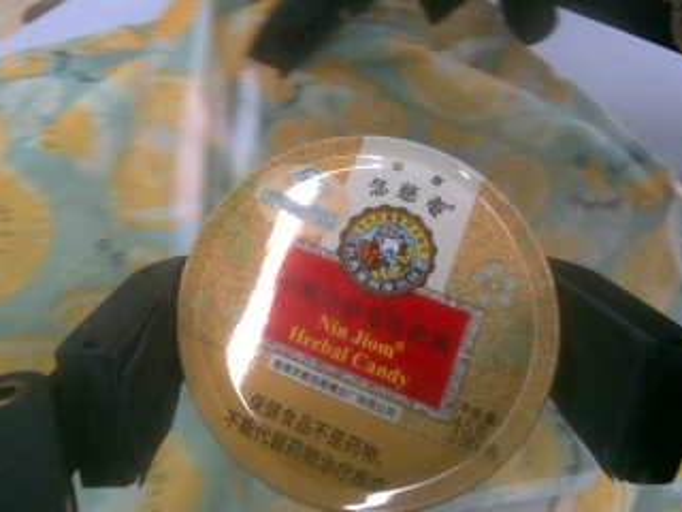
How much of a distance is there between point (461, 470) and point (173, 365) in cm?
4.9

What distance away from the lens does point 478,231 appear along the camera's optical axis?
78 millimetres

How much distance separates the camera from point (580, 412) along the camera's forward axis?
79 millimetres

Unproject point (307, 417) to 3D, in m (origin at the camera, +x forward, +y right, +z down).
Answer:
(0.069, -0.005, 0.024)

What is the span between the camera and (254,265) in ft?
0.25

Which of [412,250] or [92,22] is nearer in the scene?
[412,250]

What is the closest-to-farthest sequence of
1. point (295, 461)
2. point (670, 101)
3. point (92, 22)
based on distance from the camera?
1. point (295, 461)
2. point (92, 22)
3. point (670, 101)

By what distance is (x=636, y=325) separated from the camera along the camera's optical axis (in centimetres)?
7.0

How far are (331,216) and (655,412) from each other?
55 millimetres

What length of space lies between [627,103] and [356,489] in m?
0.42

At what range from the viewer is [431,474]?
6.8 centimetres

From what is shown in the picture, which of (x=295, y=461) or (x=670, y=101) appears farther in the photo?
(x=670, y=101)

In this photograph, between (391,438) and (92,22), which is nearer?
(391,438)

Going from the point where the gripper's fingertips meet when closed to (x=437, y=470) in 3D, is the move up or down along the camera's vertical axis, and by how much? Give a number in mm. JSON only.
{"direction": "down", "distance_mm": 24}

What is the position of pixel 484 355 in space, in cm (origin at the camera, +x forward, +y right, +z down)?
(7.2, 2.2, 1.5)

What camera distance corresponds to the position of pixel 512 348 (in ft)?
0.24

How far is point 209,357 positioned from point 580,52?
1.469ft

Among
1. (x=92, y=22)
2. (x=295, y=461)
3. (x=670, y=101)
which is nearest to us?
(x=295, y=461)

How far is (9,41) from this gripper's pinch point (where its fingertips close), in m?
0.35

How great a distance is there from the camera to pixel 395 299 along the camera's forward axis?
74mm

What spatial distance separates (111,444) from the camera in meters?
0.06

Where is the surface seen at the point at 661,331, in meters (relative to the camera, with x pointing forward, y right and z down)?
(0.069, 0.046, 0.011)

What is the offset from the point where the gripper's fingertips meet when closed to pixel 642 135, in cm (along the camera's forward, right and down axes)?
(25.5, 22.9, -10.1)

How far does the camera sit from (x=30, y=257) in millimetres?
221

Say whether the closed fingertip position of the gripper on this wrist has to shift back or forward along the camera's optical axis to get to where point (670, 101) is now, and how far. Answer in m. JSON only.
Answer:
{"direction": "forward", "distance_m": 0.282}
